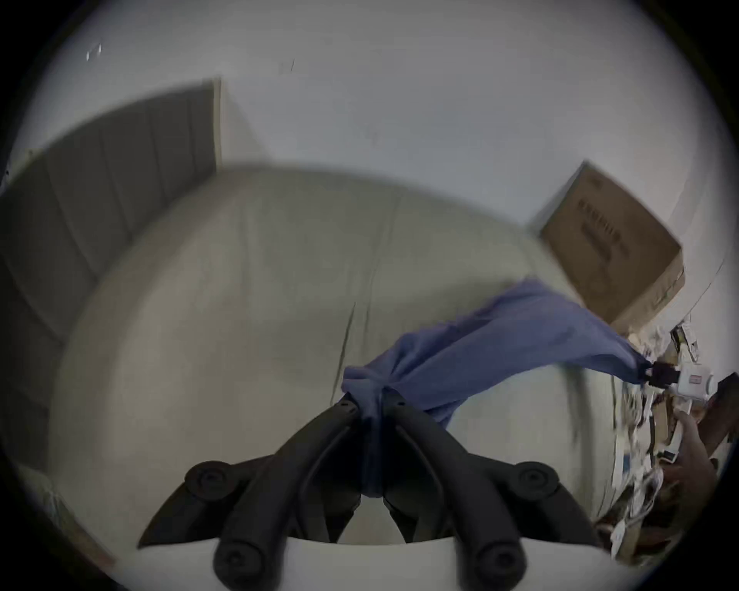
> Can you measure the surface at [396, 322] to the surface at [300, 268]? A rough figure will do.
18 cm
> Compute the depth difference, the surface at [450, 179] minus the surface at [300, 268]. A rough figure will do.
37 cm
> I'd like the distance from the camera to the surface at [540, 207]. A rough figure will do.
76 cm
> What's the z-distance of the surface at [205, 350] from the camera? A rough figure will do.
23 cm
> I'm trying to figure out if the surface at [226, 160] or the surface at [396, 322] is closer to the camera. Which?
The surface at [396, 322]
> distance camera the surface at [497, 429]
A rough figure will do.
25 cm
> What is the distance between the surface at [450, 179] and the surface at [226, 160], measured point to point? A rough figure will do.
89 cm
